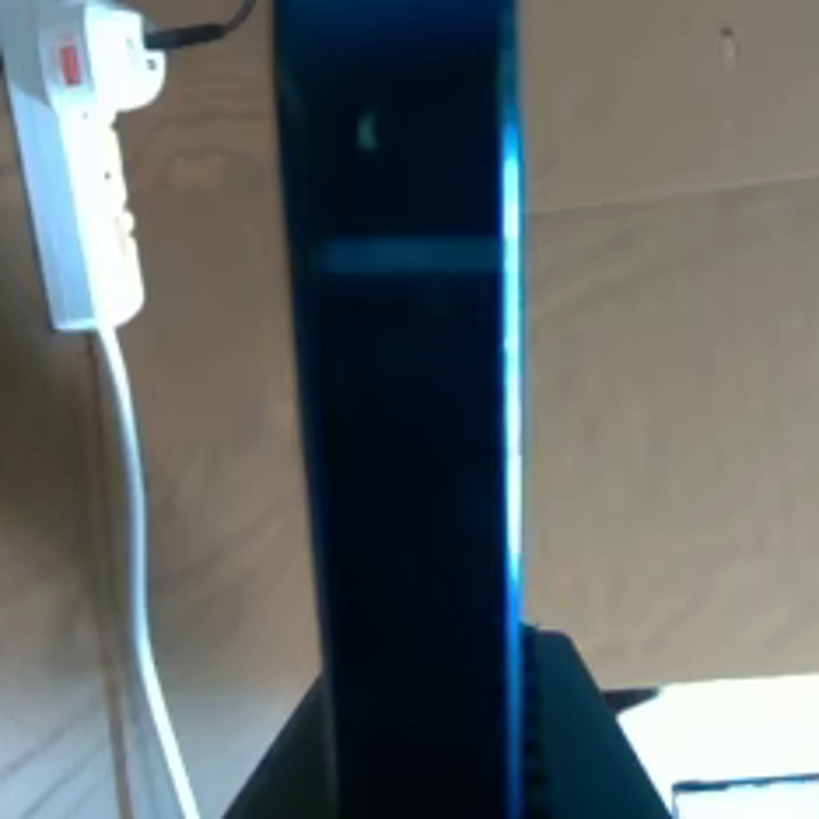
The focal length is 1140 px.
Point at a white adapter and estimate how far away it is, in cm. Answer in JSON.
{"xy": [85, 75], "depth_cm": 49.8}
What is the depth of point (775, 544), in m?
0.938
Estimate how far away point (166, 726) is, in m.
0.569
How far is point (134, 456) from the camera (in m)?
0.574
